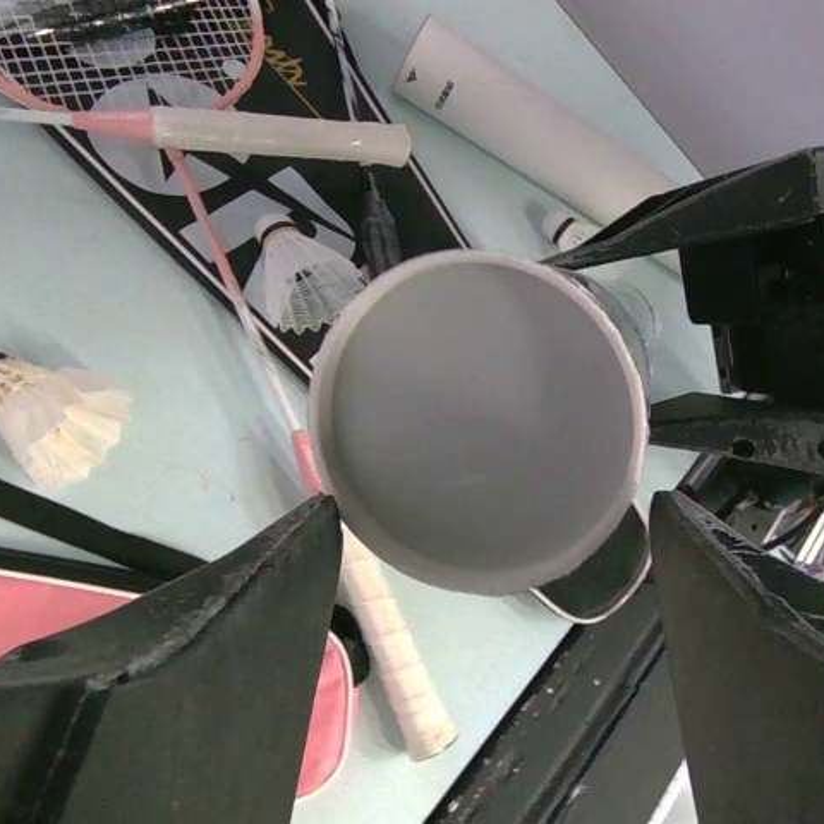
### If I pad the canvas so the white shuttlecock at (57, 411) ends up centred, which side needs the extra padding, right or left?
left

### To lose sight of the white shuttlecock as quickly as possible by panning, which way should the camera go, right or left?
right

